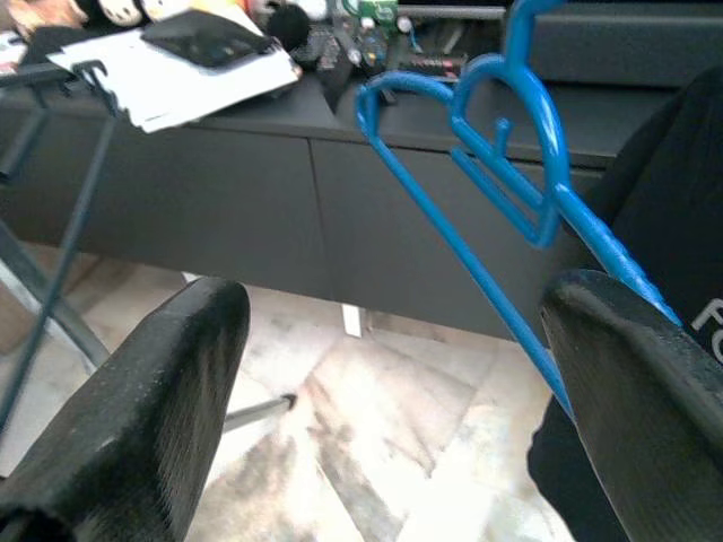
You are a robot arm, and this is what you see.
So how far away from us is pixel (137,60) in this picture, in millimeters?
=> Looking through the camera, pixel (137,60) is about 660 mm away.
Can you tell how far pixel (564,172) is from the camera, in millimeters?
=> The range from the camera to pixel (564,172) is 158 mm.
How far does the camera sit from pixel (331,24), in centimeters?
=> Pixel (331,24) sits 78.3 cm from the camera.
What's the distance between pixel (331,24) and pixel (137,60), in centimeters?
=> Going straight from pixel (331,24) to pixel (137,60) covers 32.0 cm.
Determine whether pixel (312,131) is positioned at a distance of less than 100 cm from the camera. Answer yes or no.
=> yes
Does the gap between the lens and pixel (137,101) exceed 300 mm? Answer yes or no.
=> yes
